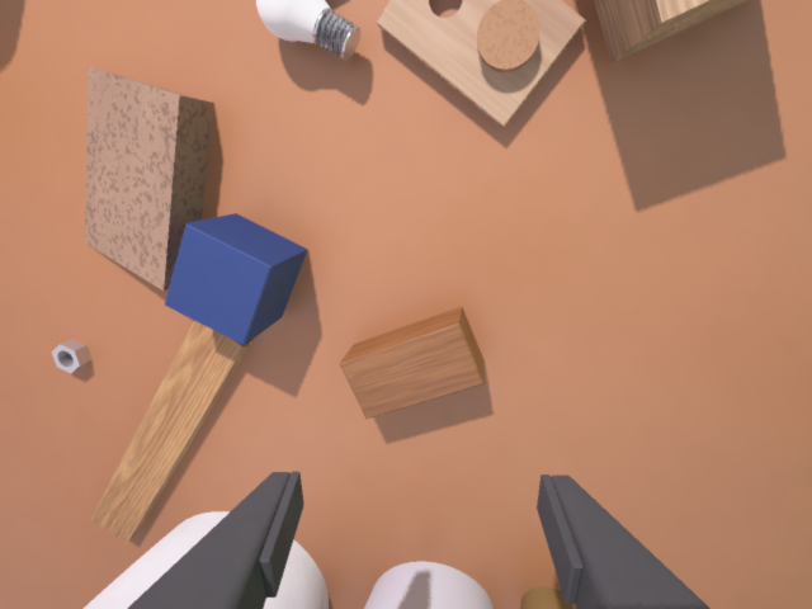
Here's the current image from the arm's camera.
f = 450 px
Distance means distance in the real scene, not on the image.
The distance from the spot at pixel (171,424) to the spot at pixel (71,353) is 2.8 inches.
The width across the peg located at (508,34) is 0.9 inches.
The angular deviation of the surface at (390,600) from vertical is 7 degrees.
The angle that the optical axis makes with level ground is 70 degrees.
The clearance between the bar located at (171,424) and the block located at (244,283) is 0.7 inches.
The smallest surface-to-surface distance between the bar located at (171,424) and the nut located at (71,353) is 1.8 inches.
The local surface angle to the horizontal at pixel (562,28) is 0 degrees.
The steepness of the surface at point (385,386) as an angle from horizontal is 0 degrees.
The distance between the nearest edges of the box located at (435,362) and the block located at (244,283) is 1.6 inches.
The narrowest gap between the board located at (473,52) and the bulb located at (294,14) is 0.3 inches.
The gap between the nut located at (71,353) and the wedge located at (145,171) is 2.4 inches.
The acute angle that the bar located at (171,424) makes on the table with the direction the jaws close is 55 degrees.
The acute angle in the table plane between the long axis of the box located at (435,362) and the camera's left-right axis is 23 degrees.
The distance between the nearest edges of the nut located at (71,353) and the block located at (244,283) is 3.9 inches.
